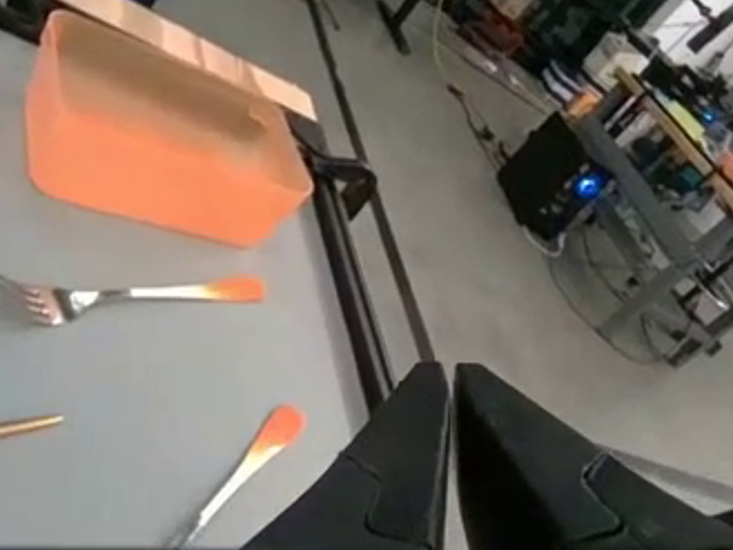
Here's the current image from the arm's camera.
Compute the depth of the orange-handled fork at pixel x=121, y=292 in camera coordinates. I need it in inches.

17.5 inches

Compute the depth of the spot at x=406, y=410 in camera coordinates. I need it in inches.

3.4 inches

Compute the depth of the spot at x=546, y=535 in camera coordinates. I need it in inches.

2.6 inches

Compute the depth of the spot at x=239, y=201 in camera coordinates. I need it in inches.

20.2 inches

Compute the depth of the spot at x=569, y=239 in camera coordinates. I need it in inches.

146.3 inches

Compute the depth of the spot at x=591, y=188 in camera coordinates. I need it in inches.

135.3 inches

